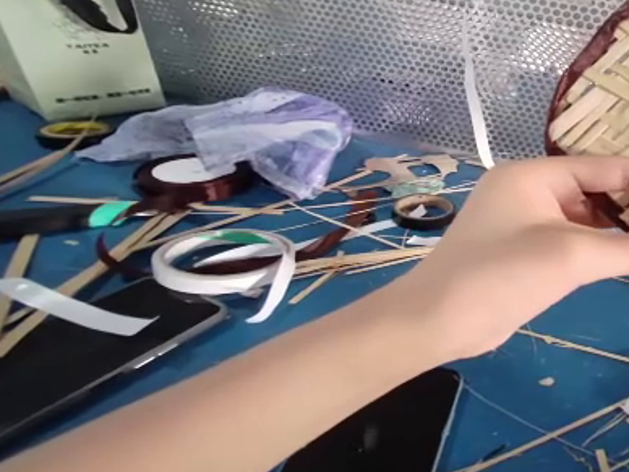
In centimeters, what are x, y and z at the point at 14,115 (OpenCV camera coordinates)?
(-33.9, -20.8, 84.3)

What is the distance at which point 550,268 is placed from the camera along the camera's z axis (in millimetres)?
138

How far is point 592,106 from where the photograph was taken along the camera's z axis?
0.170 metres

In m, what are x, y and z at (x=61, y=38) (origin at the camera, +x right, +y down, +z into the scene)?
(-0.255, -0.292, 0.708)

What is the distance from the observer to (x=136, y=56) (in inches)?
29.75

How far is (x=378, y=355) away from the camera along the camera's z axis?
16.9 centimetres

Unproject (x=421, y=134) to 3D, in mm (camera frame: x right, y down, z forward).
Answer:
(129, -176, 687)

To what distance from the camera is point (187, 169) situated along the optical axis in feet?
1.995

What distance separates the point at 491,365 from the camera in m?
0.349

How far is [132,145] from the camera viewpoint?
2.219ft

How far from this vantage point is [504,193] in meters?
0.156

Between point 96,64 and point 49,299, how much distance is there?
438 mm

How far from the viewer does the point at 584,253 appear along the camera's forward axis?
135 millimetres

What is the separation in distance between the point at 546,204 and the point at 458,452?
0.762 ft
